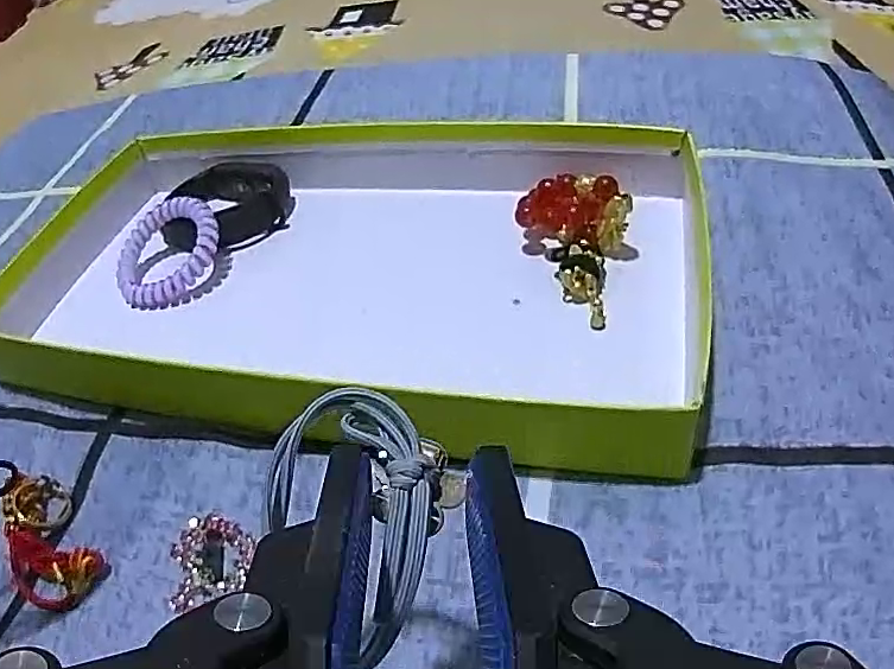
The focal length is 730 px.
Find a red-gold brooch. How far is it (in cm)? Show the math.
Location: (572, 222)
Opposite edges: (553, 267), (631, 212)
Apparent size = √((631 − 553)² + (267 − 212)²) = 95 px
Actual size ≈ 3.6 cm
Depth = focal length × actual size / apparent size = 730 × 3.6 / 95 = 27.7 cm
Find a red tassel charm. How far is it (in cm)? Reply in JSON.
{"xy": [44, 548], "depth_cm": 20.4}
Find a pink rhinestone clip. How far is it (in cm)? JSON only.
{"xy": [210, 554], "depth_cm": 19.7}
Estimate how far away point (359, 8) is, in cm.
76.6
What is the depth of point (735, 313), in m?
0.242
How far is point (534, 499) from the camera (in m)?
0.202
